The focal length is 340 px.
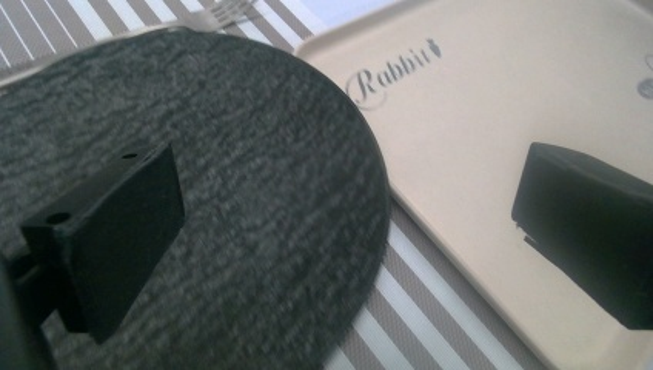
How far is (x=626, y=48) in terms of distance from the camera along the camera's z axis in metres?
0.306

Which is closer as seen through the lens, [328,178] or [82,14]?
[328,178]

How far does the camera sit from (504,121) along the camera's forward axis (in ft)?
0.790

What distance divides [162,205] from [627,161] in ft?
0.997

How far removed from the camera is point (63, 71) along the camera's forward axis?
0.600 ft

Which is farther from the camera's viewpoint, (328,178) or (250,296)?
(328,178)

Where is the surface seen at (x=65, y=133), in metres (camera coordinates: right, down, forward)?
(-0.137, -0.027, 0.174)

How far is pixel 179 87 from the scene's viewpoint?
197 mm

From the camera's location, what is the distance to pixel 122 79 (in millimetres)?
191

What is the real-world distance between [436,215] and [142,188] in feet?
0.546

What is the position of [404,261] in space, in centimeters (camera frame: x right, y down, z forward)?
(4.3, 4.2, 18.4)

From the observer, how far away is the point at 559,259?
0.253 ft

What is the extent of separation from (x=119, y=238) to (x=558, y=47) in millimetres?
357

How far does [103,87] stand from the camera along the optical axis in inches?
7.36

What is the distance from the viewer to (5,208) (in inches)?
6.02

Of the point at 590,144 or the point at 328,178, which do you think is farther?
the point at 590,144

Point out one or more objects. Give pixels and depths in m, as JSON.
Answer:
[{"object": "tray", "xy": [492, 85], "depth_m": 0.255}, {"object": "plate", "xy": [254, 178], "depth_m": 0.182}]

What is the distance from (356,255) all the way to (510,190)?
120 millimetres
